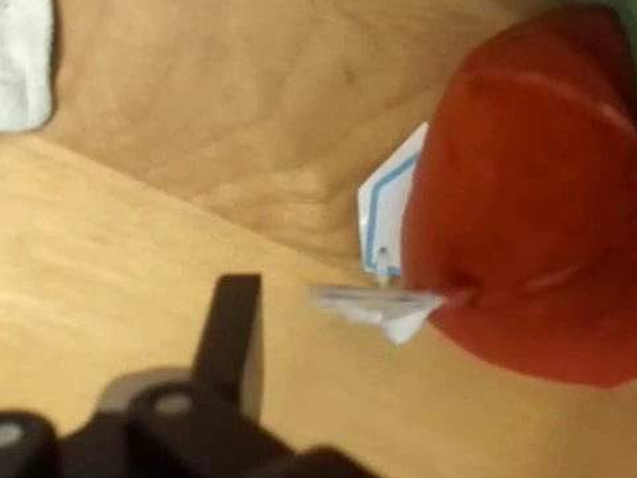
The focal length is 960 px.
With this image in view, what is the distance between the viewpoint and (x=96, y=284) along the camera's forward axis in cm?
26.7

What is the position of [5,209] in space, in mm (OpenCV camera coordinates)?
(-84, -8, 263)

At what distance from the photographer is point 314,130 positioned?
9.90 inches

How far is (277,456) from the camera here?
10.4 centimetres

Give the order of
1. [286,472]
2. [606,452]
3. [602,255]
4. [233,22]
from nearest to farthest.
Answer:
[286,472] → [602,255] → [233,22] → [606,452]

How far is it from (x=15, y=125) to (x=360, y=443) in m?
0.13

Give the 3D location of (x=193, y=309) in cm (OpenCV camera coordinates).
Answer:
(-3.4, 1.9, 26.7)

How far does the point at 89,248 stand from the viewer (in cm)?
26.4

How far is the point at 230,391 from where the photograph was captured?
12.6cm

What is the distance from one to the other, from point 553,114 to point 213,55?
9.3 cm

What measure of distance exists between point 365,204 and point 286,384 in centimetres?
5.7

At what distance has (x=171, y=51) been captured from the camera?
24.8 cm

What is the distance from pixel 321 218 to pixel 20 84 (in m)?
0.08

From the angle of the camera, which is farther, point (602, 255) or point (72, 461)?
point (602, 255)

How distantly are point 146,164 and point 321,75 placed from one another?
0.172ft

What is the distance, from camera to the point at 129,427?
11.4 cm

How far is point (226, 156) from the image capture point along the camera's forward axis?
25.5 centimetres

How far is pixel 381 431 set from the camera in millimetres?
273

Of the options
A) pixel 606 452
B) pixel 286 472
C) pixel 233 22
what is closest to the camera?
pixel 286 472

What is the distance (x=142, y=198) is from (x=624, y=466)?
0.15 m

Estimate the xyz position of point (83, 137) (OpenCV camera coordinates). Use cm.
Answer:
(-6.2, -2.7, 25.6)

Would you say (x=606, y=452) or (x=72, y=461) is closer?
(x=72, y=461)
